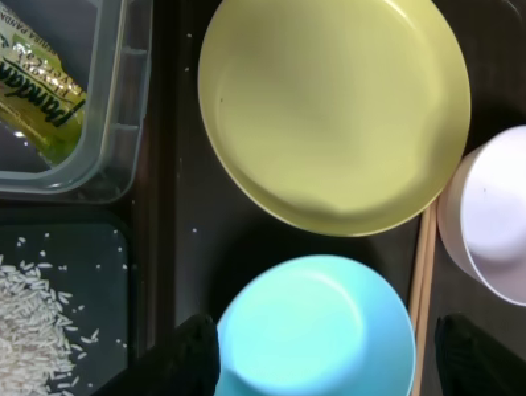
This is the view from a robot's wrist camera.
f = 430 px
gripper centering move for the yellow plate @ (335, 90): right: 7 millimetres, up: 0 millimetres
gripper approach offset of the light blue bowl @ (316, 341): 134 millimetres
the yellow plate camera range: 292 millimetres
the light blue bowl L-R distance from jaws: left: 5 millimetres
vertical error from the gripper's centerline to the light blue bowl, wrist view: down: 142 millimetres
